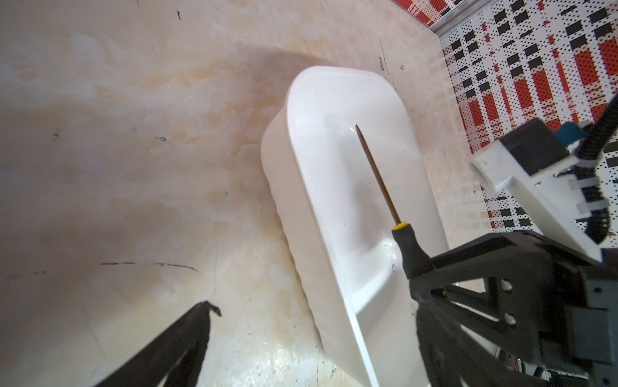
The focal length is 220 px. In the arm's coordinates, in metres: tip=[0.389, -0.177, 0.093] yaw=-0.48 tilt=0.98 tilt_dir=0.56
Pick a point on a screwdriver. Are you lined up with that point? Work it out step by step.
Screwdriver: at (415, 258)
Spot straight below the gripper: (242, 297)
Error right in the picture ~ 0.128 m
Error up in the picture ~ 0.026 m
Picture right, in the arm's axes = (cos(yaw), sin(yaw)) = (cos(-0.48), sin(-0.48)) = (0.887, -0.462)
Picture up, in the arm's axes = (-sin(yaw), cos(yaw)) = (0.462, 0.887)
Move = error right * picture right + error up * picture up = 0.128 * (0.887, -0.462) + 0.026 * (0.462, 0.887) = (0.126, -0.036) m
New position = tip + move = (0.389, -0.177) + (0.126, -0.036) = (0.515, -0.213) m
Length of the move = sqrt(0.126**2 + (-0.036)**2) = 0.131 m
Lined up (within 0.02 m)? 0.131 >= 0.02, so no
